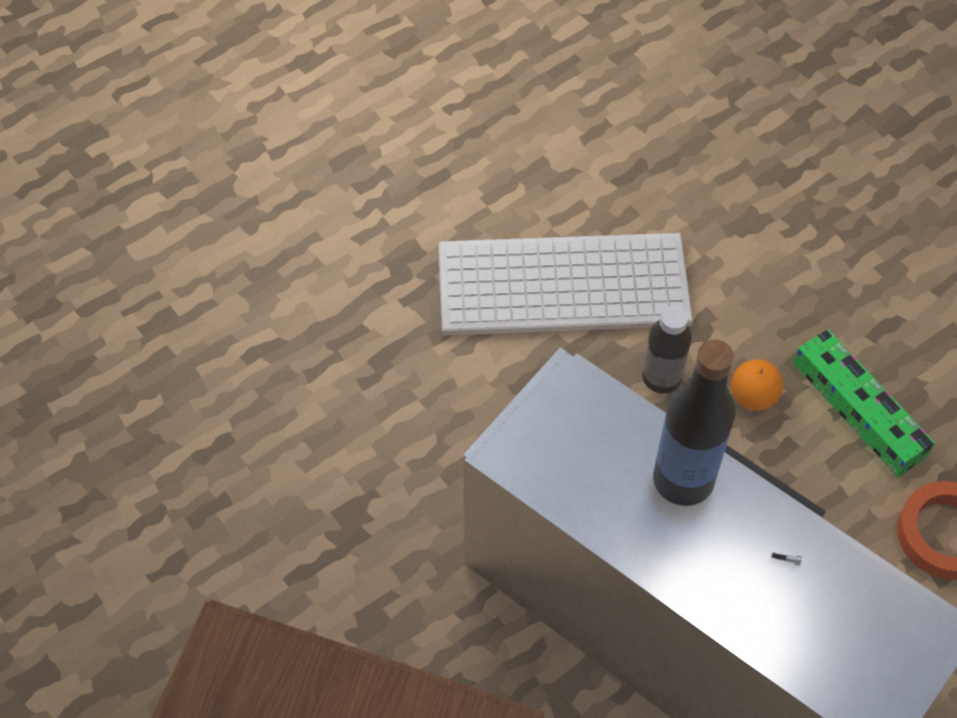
1. The bottle located at column 667, row 351 is how far from the keyboard located at column 560, row 283? (Unit: m) A rough figure will do.
0.2 meters
2. distance the box located at column 863, row 403 and the spot at pixel column 759, row 515
(Unit: m) A rough figure will do.
0.4 meters
3. What's the z-distance of the box located at column 863, row 403 from the camera? (Unit: m) A rough figure will do.
1.8 meters
4. Quick one: how much further out is the spot at pixel column 852, row 392 than the spot at pixel column 759, row 515? (Unit: m) A rough figure will do.
0.3 meters
5. Can you tell if the spot at pixel column 682, row 426 is closer to the camera than the spot at pixel column 354, row 643?
yes
